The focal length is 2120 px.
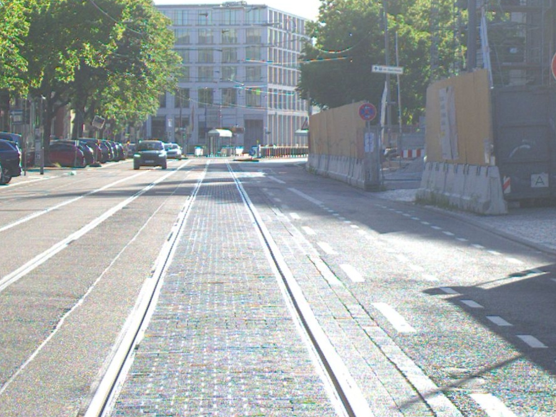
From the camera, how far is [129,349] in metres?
15.7

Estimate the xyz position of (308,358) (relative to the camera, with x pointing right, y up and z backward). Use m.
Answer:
(0.21, -1.05, -15.03)

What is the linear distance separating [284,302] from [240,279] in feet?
9.55

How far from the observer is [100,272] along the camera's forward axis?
78.8ft

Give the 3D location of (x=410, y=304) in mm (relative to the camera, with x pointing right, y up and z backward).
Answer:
(1251, -903, -20116)

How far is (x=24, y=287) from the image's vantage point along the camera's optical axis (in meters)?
21.6

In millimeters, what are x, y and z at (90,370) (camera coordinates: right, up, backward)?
(-1259, -1075, -14248)

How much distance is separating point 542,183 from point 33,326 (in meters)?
30.7

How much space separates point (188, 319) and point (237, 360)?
3787mm

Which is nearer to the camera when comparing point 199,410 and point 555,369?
point 199,410

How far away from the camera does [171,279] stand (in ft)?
77.1

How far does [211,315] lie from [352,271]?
253 inches

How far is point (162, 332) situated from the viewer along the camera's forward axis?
1716 centimetres

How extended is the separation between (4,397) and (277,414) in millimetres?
1673

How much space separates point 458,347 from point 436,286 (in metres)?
6.75

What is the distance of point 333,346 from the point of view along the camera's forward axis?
16.2m

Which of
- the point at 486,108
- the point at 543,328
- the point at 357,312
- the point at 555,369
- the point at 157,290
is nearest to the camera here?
the point at 555,369

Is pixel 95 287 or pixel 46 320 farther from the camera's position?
pixel 95 287

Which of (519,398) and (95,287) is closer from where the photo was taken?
(519,398)

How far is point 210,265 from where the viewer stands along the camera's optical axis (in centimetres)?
2554

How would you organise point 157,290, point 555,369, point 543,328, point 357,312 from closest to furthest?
1. point 555,369
2. point 543,328
3. point 357,312
4. point 157,290

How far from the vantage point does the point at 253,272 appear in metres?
24.4

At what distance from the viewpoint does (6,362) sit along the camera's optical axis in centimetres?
1444
